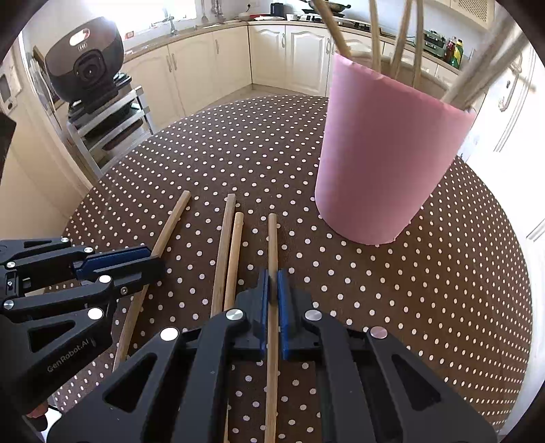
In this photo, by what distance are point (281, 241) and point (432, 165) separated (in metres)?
0.099

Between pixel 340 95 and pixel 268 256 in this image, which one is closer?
pixel 340 95

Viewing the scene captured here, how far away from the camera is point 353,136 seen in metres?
0.084

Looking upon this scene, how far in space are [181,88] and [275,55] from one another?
2.846 ft

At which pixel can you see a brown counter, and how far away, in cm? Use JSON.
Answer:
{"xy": [408, 306], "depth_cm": 10.5}

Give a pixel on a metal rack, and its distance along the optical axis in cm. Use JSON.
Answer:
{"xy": [112, 125], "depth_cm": 51.6}

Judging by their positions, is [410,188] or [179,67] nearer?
[410,188]

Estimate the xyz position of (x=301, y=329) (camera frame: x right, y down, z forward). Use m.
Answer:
(0.012, 0.040, 0.073)

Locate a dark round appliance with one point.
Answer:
(85,61)

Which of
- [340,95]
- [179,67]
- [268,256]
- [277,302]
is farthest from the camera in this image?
[179,67]

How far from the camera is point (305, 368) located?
92mm

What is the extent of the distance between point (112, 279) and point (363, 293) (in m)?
0.141

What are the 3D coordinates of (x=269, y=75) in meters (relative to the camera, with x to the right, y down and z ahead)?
(-0.011, -1.380, 1.611)

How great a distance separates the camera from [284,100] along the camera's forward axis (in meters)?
0.249

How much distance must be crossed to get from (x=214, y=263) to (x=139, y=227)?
75 mm

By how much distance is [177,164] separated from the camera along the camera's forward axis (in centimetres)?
18.3

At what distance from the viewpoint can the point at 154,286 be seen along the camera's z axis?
12.0 centimetres

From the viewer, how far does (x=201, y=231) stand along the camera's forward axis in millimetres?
141

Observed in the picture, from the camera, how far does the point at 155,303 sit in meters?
0.113

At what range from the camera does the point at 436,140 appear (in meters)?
0.060
